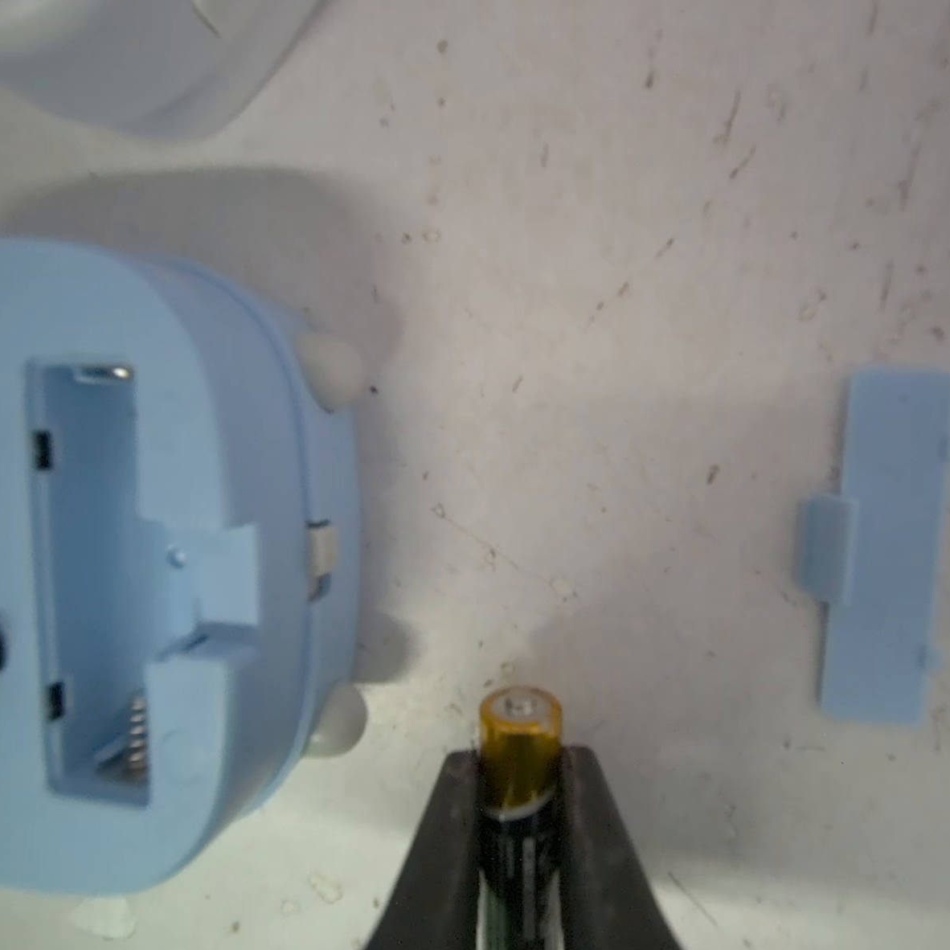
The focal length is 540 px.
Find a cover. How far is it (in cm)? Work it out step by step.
Position in the image: (878, 552)
Edges: (851, 721), (890, 367)
Apparent size = √((890 − 851)² + (721 − 367)²) = 356 px
True size ≈ 5.8 cm
Distance = focal length × true size ÷ apparent size = 540 × 5.8 ÷ 356 = 8.8 cm
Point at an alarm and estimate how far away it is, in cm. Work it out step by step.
Position in the image: (44, 542)
Edges: (57, 242), (57, 892)
Apparent size = 892 − 242 = 650 px
True size ≈ 8.6 cm
Distance = focal length × true size ÷ apparent size = 540 × 8.6 ÷ 650 = 7.1 cm
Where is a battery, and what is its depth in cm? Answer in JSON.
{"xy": [518, 726], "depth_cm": 8.6}
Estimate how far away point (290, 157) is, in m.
0.103
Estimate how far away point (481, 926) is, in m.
0.087
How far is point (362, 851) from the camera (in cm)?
11.4
